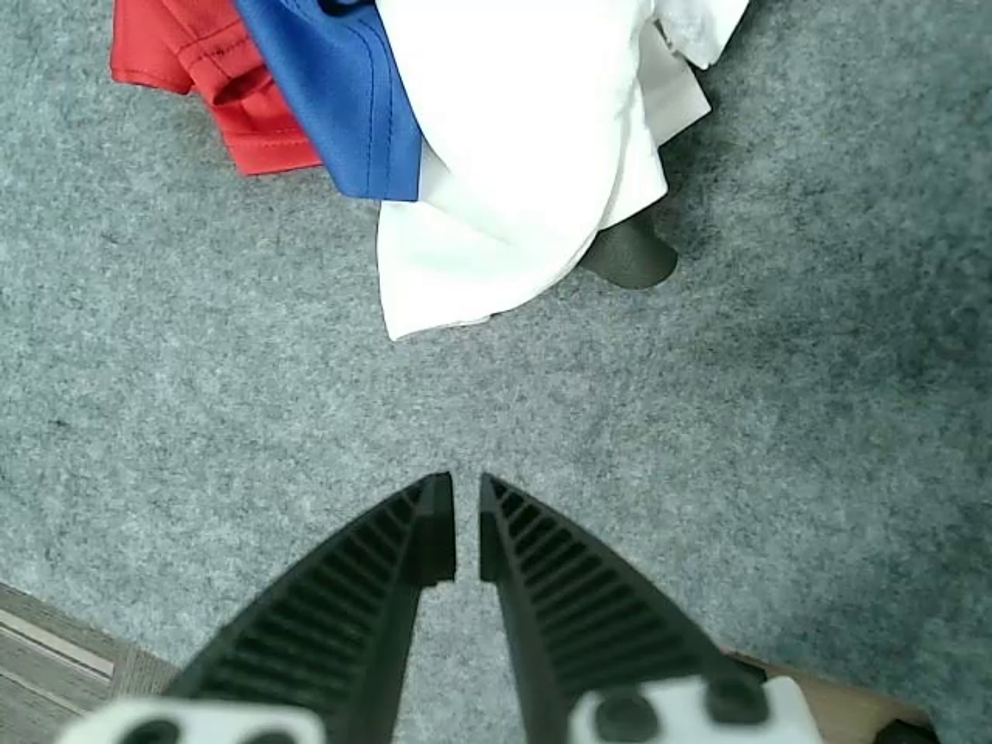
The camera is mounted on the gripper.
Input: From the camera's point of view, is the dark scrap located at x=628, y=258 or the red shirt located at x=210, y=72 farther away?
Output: The red shirt.
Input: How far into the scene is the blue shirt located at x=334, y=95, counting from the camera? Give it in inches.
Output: About 8.3 in.
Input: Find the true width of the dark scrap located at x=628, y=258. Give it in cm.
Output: About 2.1 cm.
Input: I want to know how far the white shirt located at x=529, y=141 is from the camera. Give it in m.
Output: About 0.178 m.
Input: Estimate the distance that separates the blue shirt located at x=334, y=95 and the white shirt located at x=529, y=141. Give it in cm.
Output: About 6.9 cm.
